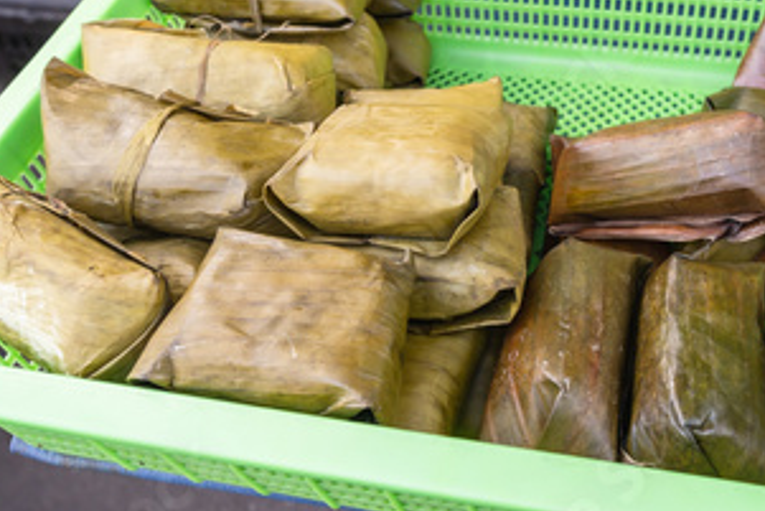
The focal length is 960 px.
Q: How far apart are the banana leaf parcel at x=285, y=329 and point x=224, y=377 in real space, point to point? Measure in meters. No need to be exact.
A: 0.03 m
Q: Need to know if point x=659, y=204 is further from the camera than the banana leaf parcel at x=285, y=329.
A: yes
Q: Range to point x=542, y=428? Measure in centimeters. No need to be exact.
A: 43 cm
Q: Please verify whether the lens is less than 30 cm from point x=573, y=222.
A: no
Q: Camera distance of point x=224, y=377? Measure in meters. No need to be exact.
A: 0.39 m
